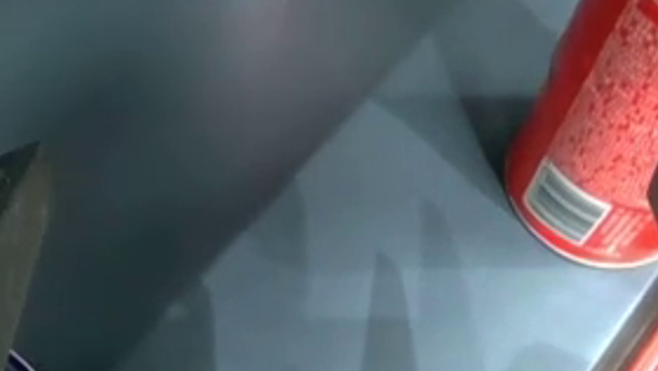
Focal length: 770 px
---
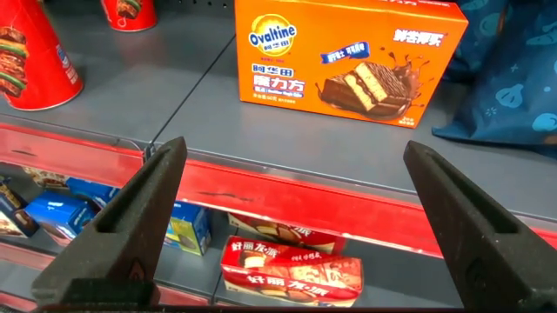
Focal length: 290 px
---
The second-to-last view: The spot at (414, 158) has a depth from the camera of 0.28 m.
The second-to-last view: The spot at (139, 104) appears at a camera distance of 0.29 m.
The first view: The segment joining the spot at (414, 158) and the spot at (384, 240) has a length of 0.03 m.
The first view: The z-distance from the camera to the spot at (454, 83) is 0.30 m.
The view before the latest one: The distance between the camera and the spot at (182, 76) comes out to 0.30 m.
